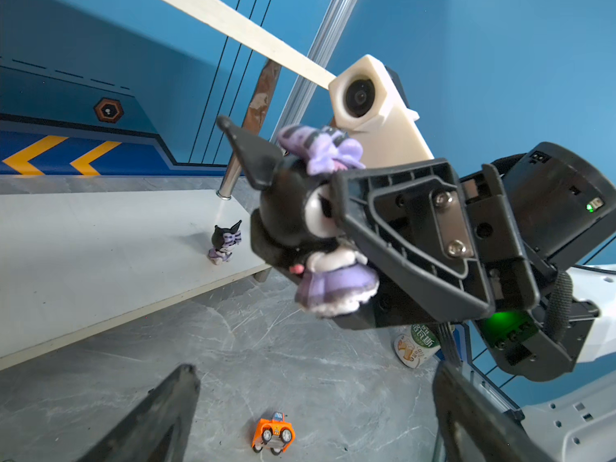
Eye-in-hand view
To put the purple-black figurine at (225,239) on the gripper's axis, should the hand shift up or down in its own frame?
down
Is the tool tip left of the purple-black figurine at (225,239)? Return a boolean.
False
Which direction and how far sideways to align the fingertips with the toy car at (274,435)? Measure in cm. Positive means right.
-4.4
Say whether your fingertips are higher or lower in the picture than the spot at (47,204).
Lower
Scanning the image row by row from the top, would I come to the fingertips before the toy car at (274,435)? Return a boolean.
True
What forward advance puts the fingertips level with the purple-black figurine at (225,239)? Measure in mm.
274
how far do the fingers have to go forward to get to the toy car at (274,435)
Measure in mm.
115
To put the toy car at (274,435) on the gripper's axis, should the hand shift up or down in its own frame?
down
